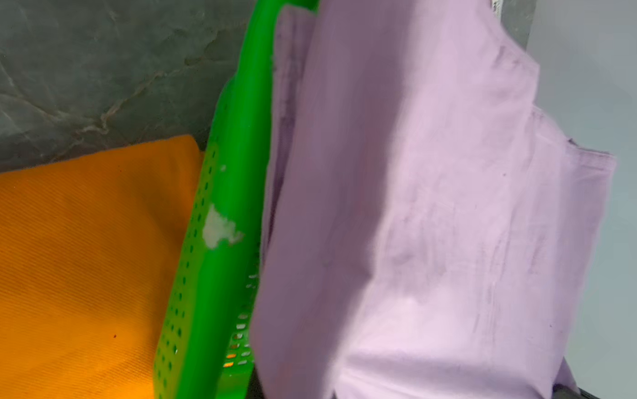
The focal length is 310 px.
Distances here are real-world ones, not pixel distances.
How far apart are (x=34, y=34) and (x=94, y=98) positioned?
0.032 meters

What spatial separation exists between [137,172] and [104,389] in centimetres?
11.1

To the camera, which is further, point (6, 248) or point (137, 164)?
point (137, 164)

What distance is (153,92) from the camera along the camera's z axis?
0.158m

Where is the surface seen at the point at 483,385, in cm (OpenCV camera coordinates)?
(10.6, 11.5, 22.2)

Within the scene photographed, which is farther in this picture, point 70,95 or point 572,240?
point 572,240

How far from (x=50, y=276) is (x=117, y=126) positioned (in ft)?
0.246

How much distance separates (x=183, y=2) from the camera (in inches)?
6.15

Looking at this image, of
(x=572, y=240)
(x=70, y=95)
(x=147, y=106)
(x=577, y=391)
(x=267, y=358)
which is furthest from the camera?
(x=577, y=391)

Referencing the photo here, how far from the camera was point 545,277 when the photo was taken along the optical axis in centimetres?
22.8

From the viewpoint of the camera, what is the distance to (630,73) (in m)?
0.476

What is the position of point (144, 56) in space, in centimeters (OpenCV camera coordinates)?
(-9.2, -7.1, 15.0)

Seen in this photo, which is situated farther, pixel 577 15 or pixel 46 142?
pixel 577 15

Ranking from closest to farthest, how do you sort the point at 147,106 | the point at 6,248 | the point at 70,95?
1. the point at 6,248
2. the point at 70,95
3. the point at 147,106

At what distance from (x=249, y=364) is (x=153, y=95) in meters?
0.152

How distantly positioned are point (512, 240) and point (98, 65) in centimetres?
24.6

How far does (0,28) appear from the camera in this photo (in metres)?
0.109

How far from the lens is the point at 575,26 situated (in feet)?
1.627

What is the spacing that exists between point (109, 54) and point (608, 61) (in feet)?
2.045

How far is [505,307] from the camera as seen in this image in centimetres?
21.5

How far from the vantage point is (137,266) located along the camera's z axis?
0.150 metres

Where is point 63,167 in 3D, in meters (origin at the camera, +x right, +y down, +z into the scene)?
(-0.116, -0.014, 0.125)

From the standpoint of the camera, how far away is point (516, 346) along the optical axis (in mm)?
236
